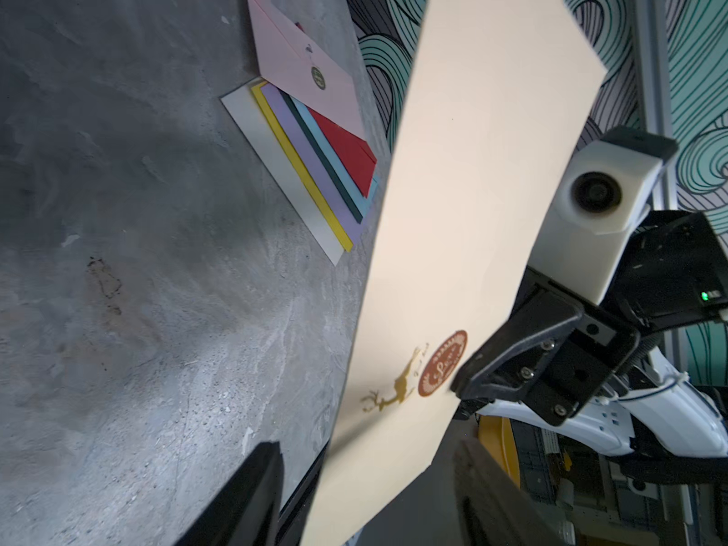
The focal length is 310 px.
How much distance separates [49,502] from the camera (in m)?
0.185

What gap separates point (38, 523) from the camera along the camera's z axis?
18.1 cm

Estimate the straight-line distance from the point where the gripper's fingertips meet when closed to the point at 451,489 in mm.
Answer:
676

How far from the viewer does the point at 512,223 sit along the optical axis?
4.88 inches

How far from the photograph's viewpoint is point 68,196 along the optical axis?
8.43 inches

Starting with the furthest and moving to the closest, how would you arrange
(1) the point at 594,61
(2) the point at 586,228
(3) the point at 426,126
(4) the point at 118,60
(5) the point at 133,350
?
(4) the point at 118,60 → (5) the point at 133,350 → (2) the point at 586,228 → (1) the point at 594,61 → (3) the point at 426,126

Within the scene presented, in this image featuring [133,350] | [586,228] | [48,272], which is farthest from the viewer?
[133,350]

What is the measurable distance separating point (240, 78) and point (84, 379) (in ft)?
1.009

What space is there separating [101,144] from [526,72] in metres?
0.286

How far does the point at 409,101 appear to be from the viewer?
0.062 meters

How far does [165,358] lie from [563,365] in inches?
11.47

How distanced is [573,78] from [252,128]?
0.330m

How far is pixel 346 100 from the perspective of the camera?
1.683 feet

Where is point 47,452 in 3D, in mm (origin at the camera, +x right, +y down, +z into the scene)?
(-194, 103, 188)

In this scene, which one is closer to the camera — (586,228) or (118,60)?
(586,228)

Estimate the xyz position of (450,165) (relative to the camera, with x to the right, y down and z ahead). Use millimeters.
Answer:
(22, -26, 79)

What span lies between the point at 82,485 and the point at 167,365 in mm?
81

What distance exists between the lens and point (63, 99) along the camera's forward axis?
0.220 m

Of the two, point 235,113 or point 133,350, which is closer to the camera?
point 133,350

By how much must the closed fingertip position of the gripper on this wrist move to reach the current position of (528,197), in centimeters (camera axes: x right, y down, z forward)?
(6.5, -8.1, 2.9)

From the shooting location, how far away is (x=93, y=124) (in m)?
0.232

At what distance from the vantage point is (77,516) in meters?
0.194

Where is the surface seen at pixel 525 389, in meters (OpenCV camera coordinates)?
(0.101, 0.068, 0.187)

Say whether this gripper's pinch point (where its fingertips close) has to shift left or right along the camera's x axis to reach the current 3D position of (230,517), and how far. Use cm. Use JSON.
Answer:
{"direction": "left", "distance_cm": 2.9}

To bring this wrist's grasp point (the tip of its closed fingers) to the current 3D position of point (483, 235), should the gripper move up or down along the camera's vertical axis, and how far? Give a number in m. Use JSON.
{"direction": "up", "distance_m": 0.065}

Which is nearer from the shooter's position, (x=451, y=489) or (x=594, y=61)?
(x=594, y=61)

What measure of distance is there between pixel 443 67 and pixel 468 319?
0.332 ft
